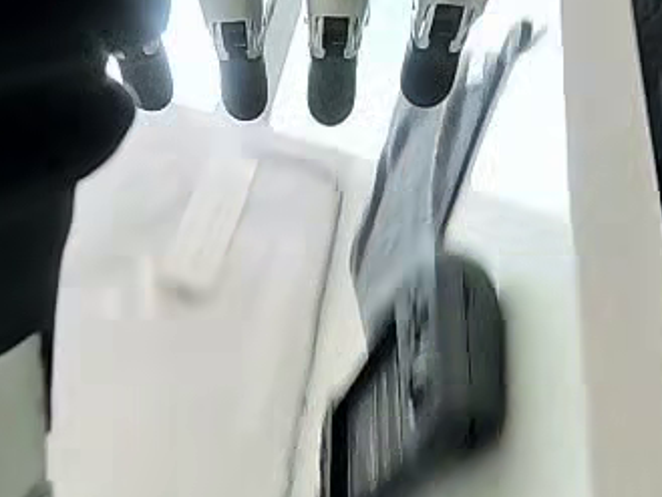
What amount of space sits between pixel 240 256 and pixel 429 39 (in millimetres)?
606

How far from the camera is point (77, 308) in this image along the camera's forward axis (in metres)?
0.66

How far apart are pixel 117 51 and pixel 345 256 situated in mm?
735

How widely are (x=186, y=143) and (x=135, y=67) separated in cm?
64.0

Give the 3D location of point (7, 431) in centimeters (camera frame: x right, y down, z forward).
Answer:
(-3.4, 1.9, 6.5)

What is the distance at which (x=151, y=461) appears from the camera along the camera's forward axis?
639 mm

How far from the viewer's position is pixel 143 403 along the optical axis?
656 mm

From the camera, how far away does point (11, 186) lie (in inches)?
1.94

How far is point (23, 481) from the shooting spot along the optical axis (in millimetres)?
72

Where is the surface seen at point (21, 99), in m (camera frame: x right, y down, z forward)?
(-0.025, -0.012, 0.048)

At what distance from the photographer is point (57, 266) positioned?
0.219 feet

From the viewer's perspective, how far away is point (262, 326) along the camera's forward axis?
727mm

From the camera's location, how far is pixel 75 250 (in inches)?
26.88

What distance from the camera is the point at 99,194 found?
0.71 m

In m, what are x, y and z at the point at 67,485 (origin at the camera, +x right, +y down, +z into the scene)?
(-0.250, 0.224, 0.607)
